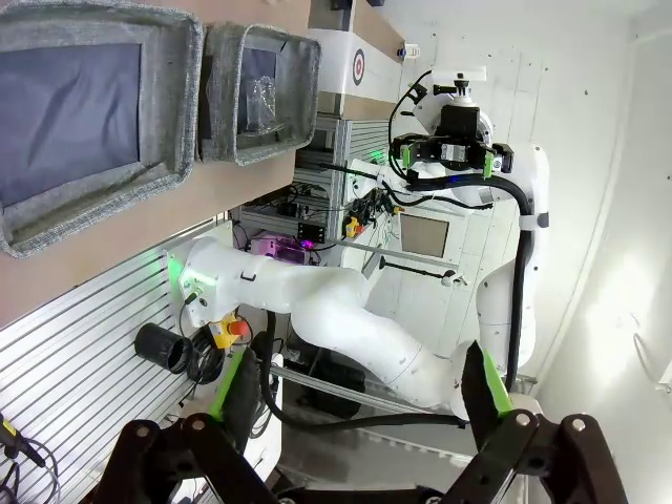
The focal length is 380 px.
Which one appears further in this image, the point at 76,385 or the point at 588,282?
the point at 588,282

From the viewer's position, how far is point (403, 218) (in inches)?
105.18

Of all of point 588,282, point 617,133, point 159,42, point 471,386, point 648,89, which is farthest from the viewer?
point 588,282

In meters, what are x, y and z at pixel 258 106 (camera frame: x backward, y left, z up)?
(-0.685, 0.157, 0.291)

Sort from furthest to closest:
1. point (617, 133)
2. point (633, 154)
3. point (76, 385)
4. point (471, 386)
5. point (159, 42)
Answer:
point (617, 133), point (633, 154), point (76, 385), point (159, 42), point (471, 386)

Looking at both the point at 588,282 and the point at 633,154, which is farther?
the point at 588,282

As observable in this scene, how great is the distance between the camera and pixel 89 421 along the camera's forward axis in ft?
1.93

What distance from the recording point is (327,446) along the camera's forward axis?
298.9cm

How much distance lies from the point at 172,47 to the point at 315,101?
1.250 ft

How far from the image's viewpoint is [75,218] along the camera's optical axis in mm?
312

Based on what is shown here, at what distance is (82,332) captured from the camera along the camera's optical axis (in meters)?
0.56

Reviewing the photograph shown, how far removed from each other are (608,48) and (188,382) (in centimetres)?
375.3

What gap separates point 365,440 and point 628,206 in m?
2.94

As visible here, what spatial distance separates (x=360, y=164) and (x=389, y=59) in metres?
0.77

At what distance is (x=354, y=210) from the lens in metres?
2.00

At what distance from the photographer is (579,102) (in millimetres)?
2644

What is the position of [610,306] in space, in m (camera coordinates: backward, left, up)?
(-2.415, -2.090, -0.376)

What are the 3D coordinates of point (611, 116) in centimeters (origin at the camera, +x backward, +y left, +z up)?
(-255.5, -236.0, 123.1)

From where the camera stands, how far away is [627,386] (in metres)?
1.80

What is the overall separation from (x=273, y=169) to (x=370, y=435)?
2883 mm

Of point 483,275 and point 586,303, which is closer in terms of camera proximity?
point 586,303

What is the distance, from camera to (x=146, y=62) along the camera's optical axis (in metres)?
0.40

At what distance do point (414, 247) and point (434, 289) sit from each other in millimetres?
1041
